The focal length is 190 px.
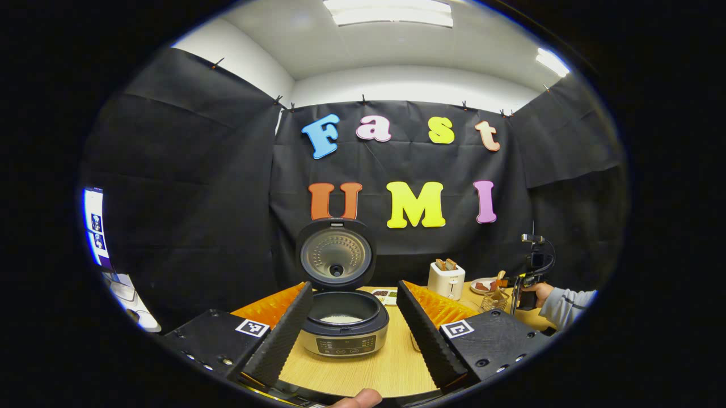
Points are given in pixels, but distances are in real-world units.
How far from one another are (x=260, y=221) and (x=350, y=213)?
54.6cm

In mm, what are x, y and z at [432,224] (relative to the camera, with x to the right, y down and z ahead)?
(411, 133, 1001)

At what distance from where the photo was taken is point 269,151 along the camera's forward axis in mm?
1033

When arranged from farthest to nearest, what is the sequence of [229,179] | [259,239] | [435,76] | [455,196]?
[435,76]
[455,196]
[259,239]
[229,179]

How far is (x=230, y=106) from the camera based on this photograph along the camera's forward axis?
68.7 cm

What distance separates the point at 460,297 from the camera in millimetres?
586

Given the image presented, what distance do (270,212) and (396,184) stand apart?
805 mm

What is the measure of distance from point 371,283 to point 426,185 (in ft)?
2.436

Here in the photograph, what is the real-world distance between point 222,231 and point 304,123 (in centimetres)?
98.1

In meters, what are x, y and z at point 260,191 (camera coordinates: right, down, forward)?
(-0.616, -0.088, 0.961)

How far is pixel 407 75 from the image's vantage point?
1492 millimetres

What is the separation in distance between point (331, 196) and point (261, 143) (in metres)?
0.616

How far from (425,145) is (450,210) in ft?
1.636

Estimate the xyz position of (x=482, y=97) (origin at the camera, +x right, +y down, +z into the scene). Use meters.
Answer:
(1.210, -1.229, 1.197)

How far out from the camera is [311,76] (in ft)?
5.801

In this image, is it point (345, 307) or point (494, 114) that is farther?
point (494, 114)

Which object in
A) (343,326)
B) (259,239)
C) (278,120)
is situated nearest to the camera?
(343,326)

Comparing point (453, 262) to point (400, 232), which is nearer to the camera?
point (453, 262)

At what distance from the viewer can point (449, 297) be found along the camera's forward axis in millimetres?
574

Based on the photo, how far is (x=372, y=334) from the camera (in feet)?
0.927

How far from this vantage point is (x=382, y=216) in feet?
3.375

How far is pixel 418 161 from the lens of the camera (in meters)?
1.072
